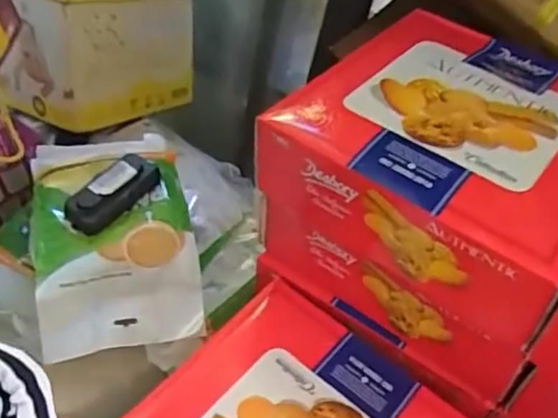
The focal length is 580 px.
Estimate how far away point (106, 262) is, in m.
0.600
